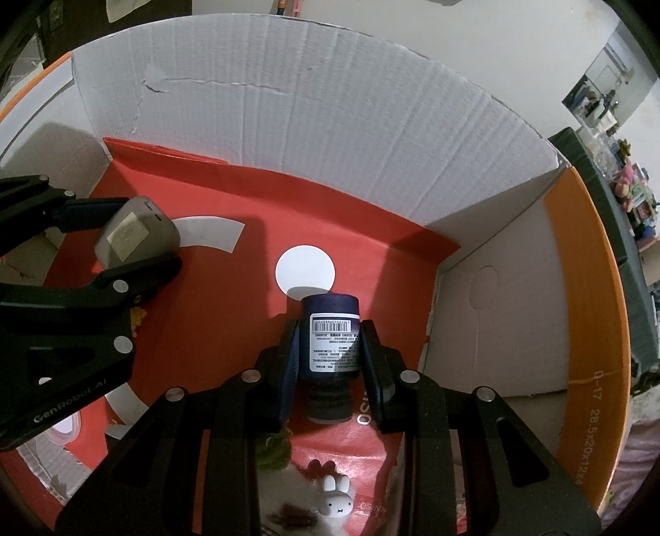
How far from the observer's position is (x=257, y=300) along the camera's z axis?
0.441 feet

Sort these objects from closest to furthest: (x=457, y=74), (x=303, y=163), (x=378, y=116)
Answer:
(x=457, y=74) < (x=378, y=116) < (x=303, y=163)

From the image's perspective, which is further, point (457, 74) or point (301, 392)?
point (301, 392)

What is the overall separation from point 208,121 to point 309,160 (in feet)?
0.219

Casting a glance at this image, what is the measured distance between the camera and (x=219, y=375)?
0.118 metres

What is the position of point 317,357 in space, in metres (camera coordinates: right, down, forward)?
(-0.005, 0.037, 0.101)

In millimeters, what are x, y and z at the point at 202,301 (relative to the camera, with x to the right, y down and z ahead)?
(-70, 18, 128)

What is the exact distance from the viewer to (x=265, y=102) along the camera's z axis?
0.105m

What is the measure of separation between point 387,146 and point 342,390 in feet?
0.377

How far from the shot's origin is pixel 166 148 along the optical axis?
0.137 metres

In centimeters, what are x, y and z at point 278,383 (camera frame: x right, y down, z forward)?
(-1.6, 3.7, 7.4)

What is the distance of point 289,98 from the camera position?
101mm

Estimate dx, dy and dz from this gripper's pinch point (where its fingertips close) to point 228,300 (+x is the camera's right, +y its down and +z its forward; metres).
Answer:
(-0.056, -0.019, 0.002)

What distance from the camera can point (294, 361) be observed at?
96 millimetres

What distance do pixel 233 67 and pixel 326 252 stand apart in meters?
0.117

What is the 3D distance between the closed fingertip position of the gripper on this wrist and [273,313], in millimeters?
33

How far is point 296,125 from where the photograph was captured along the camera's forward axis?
0.375 ft

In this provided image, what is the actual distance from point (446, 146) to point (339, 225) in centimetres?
8.0

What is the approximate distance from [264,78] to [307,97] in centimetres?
2.4

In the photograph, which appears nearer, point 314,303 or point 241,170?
point 314,303

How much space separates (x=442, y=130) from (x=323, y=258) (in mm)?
96

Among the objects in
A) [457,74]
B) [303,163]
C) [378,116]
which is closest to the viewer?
[457,74]

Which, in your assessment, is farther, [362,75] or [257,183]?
[257,183]

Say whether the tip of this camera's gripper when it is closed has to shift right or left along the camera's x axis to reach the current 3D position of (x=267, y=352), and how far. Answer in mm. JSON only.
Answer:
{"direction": "left", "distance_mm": 25}

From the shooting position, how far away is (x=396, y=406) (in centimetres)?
6.9

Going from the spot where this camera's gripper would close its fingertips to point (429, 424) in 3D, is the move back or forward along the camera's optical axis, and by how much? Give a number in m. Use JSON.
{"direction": "back", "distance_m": 0.075}

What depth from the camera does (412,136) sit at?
0.103 meters
